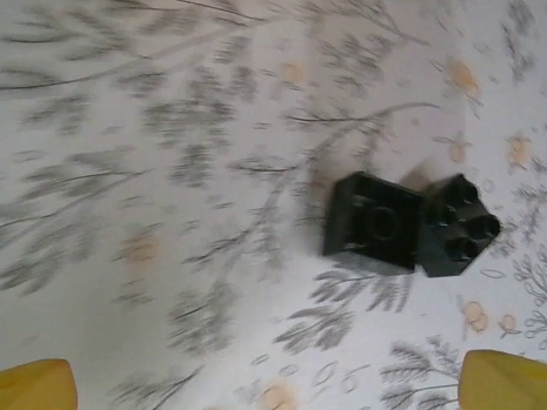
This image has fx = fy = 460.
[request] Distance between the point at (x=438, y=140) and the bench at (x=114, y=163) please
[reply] 14.6cm
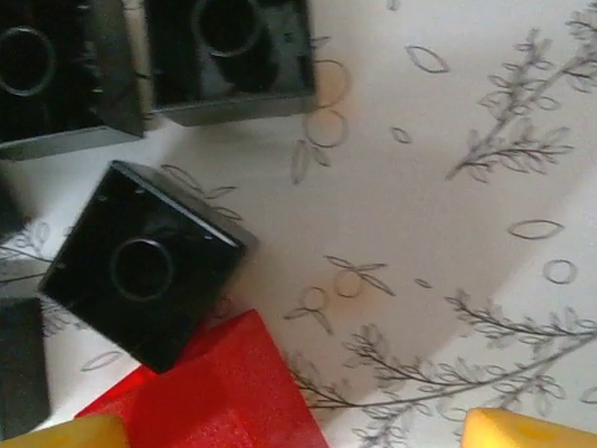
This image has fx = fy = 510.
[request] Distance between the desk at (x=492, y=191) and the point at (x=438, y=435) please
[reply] 5.8cm
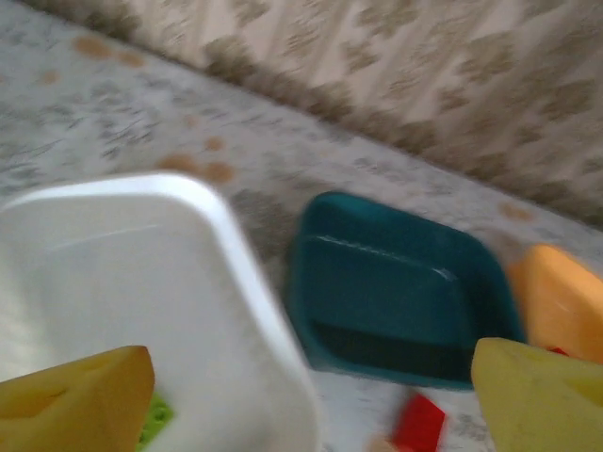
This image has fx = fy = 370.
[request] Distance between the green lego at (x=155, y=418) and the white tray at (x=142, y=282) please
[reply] 10.5cm
